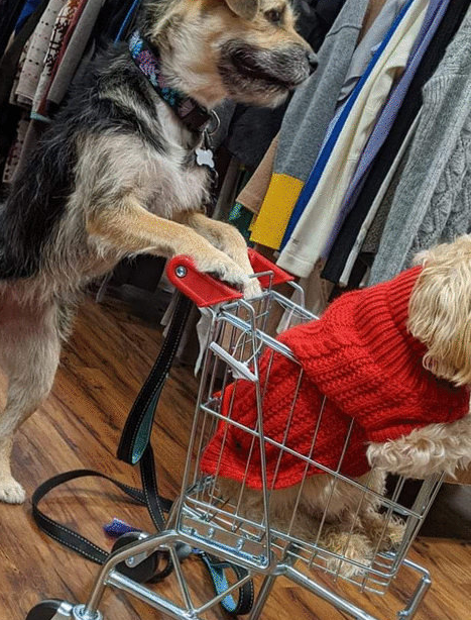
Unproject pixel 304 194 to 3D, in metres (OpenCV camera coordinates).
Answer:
(0.23, -0.38, 2.78)

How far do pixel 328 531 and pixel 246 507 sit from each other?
0.52 feet

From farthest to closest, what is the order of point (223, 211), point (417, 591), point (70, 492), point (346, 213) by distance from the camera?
point (223, 211)
point (346, 213)
point (70, 492)
point (417, 591)

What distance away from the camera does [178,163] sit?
1911 millimetres

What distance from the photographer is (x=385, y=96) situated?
8.61ft

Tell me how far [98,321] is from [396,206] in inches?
70.3

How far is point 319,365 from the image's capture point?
4.63 ft

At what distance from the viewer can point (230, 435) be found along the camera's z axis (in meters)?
1.57

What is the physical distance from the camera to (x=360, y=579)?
157 centimetres

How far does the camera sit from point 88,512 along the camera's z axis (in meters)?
2.17

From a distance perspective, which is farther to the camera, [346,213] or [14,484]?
[346,213]

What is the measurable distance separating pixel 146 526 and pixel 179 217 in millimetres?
821

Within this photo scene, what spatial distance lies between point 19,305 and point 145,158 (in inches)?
20.5

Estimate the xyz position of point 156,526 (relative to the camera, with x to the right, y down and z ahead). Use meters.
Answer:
(-0.17, 0.46, 1.80)

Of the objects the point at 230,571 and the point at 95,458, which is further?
the point at 95,458

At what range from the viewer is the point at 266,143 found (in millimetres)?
3057

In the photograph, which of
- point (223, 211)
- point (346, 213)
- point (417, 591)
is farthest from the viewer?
point (223, 211)

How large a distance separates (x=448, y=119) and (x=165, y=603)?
1.65 metres

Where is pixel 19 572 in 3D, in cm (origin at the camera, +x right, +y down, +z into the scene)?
(-46, 55, 180)

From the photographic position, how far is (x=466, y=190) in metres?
2.52

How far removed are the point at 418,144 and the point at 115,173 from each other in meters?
1.08

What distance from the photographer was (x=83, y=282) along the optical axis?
2.02 meters

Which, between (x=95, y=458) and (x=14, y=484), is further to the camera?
(x=95, y=458)
